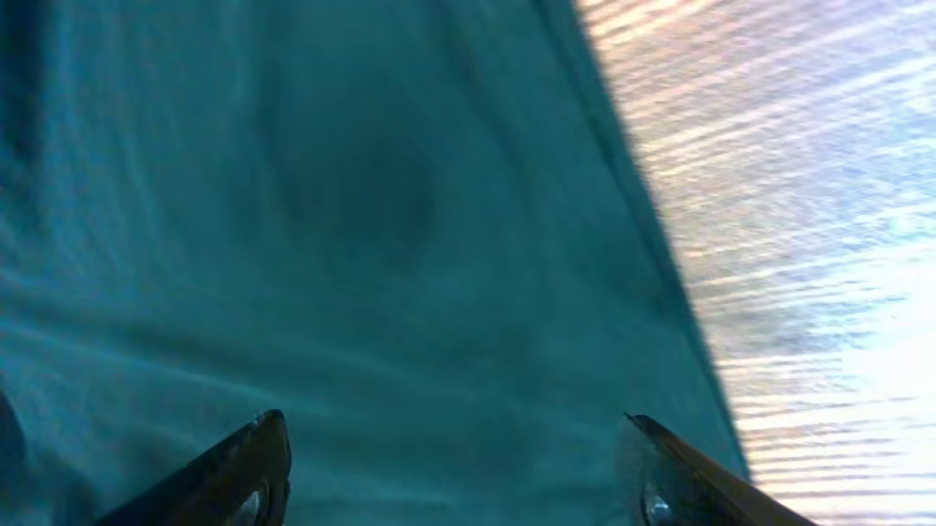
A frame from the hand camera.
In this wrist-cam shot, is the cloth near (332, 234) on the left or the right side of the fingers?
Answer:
Pretty sure it's left.
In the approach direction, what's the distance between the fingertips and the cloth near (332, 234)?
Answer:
That'd be 0.095 meters.
